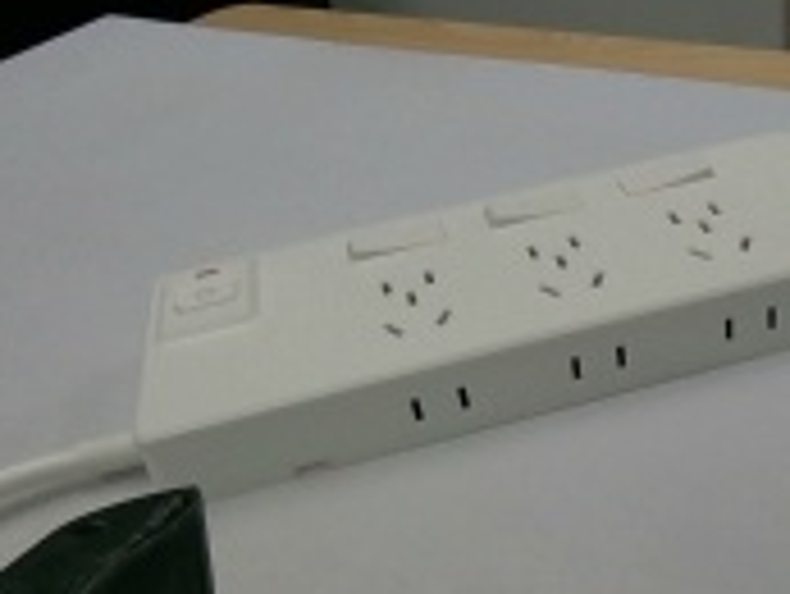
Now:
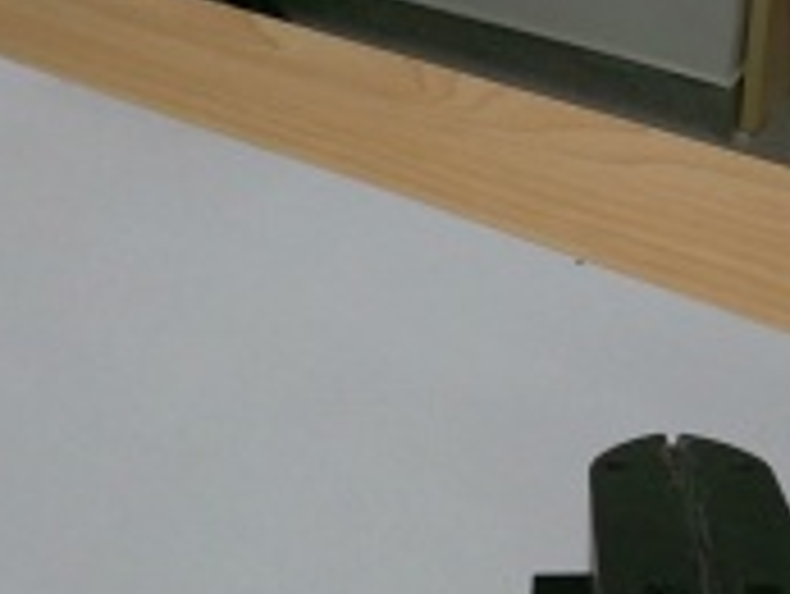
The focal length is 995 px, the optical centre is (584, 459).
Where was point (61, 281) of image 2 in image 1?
[363, 112]
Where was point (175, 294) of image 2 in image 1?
[429, 111]
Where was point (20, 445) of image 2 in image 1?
[361, 165]
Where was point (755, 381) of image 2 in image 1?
[759, 109]
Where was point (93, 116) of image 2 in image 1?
[360, 54]
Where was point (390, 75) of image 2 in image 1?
[531, 37]
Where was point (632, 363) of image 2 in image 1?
[689, 109]
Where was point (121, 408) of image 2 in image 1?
[411, 149]
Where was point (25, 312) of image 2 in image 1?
[347, 125]
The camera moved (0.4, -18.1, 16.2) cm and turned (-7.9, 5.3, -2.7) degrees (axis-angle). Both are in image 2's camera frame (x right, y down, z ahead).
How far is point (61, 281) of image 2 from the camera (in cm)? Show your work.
Same point in image 1: (363, 112)
Lens distortion: small
Without the rotation = (363, 112) rotated by (7.9, -5.3, 2.7) degrees = (268, -76)
Parallax in y = -76 − 281 = -357 px
Pixels from centre = -76 − 459 = -535 px
Depth = (focal length × move down − pixels from centre × move ahead) / parallax = (995 × (-18.1) − (-535) × 16.2) / (-357) = (-18009.5 − (-8667)) / (-357) = -9342.5 / (-357) = 26.2 cm
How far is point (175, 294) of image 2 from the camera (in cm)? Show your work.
Same point in image 1: (429, 111)
Lens distortion: small
Without the rotation = (429, 111) rotated by (7.9, -5.3, 2.7) degrees = (342, -70)
Parallax in y = -70 − 294 = -364 px
Pixels from centre = -70 − 459 = -529 px
Depth = (focal length × move down − pixels from centre × move ahead) / parallax = (995 × (-18.1) − (-529) × 16.2) / (-364) = (-18009.5 − (-8569.8)) / (-364) = -9439.7 / (-364) = 25.9 cm
